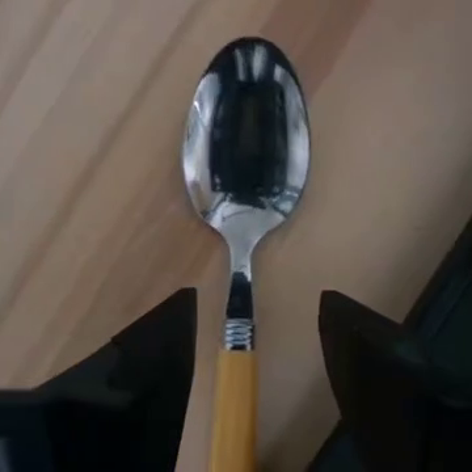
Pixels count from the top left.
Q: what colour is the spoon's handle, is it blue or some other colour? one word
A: Yellow
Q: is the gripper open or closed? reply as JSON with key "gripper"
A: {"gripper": "open"}
Q: Report the horizontal and vertical correction that brings the gripper in line with the spoon at (244, 156). Give it in inches. Leave out the unit. Count right and up as positive.
A: (-0.2, 1.4)
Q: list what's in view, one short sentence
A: A spoon on a wood-grain surface, two black gripper fingers and a dark item at the right edge.
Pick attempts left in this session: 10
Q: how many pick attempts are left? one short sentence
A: There are 10 pick attempts left.
